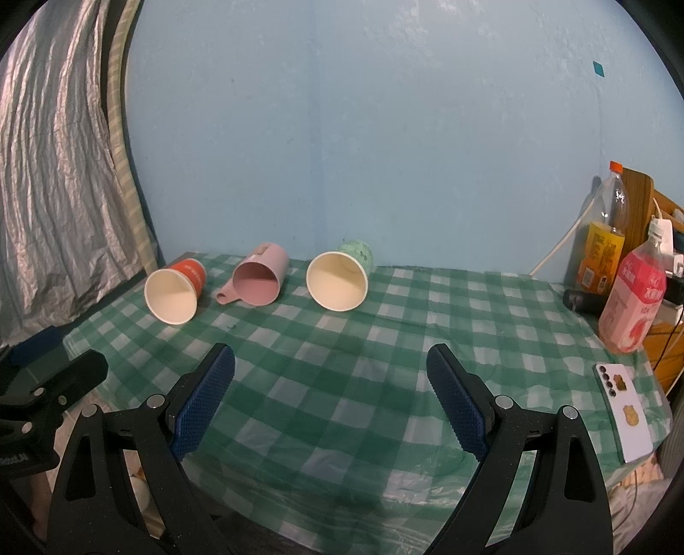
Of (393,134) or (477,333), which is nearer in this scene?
(477,333)

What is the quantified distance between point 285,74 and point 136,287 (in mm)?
512

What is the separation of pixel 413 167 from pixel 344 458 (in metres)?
0.415

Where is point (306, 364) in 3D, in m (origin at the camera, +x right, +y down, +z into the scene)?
(-0.028, 0.096, 0.281)

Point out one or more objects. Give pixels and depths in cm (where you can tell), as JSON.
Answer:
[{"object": "orange paper cup", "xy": [174, 293], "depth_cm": 35.8}, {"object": "green paper cup", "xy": [340, 276], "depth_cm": 40.8}, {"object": "white phone", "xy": [624, 414]}, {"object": "pink plastic mug", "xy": [257, 282], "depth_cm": 42.2}]

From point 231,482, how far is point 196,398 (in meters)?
0.156

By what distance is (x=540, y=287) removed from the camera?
380mm

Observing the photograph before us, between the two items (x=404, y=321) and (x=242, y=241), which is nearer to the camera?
(x=404, y=321)

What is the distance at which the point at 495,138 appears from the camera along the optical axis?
0.329 meters

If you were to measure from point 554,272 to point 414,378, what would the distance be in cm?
39.8

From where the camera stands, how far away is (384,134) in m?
0.384

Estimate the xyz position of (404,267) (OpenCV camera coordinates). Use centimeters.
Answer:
(13.5, -2.1, 48.6)

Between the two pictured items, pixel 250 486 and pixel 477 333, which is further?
pixel 477 333

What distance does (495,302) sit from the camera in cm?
36.6

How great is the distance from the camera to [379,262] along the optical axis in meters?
0.496

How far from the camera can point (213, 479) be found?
0.155 metres

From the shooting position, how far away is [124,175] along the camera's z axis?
1.621 ft

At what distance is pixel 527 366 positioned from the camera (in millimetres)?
240
